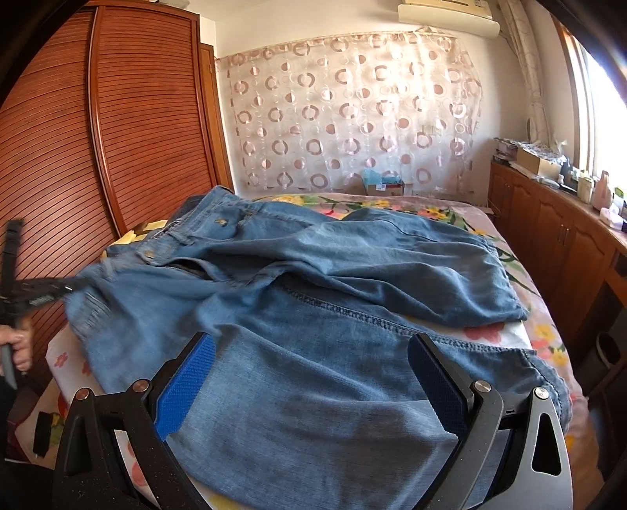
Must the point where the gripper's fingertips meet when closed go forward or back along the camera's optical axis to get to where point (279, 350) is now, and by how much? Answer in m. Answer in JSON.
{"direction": "forward", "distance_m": 0.048}

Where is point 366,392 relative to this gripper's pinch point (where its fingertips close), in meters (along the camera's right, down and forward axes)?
(0.036, 0.048, 0.016)

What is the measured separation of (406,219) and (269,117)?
6.773 feet

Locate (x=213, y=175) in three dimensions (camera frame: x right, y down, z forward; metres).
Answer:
(-0.605, -0.564, 1.320)

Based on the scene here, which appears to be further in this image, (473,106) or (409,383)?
(473,106)

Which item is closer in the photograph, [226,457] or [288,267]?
[226,457]

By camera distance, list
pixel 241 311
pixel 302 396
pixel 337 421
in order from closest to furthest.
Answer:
pixel 337 421
pixel 302 396
pixel 241 311

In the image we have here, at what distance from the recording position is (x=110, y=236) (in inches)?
28.09

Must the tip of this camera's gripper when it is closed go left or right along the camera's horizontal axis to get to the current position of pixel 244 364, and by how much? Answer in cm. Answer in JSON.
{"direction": "left", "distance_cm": 5.3}

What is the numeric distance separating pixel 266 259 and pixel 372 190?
1697mm

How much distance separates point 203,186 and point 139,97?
0.671 meters

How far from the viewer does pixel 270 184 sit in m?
2.211

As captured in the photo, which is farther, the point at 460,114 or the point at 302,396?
the point at 460,114

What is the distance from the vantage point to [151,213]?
92.2cm

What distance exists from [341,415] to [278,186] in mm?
2270

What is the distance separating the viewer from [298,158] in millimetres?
2005

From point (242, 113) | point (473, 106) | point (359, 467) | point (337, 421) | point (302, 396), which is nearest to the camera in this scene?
point (359, 467)

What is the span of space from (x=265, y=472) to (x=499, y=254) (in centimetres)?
96.7

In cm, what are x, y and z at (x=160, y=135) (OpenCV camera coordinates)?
(-74.1, -64.3, 87.1)

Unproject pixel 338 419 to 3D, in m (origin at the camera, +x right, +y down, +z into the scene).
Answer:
(0.016, 0.095, 0.129)

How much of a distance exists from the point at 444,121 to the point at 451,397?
209.7cm

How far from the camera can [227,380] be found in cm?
16.1

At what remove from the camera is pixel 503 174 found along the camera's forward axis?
4.408ft

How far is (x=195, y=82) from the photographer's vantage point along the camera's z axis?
96.8cm

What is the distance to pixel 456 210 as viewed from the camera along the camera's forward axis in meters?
1.102

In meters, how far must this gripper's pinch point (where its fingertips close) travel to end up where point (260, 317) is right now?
0.098

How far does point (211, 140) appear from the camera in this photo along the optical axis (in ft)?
4.054
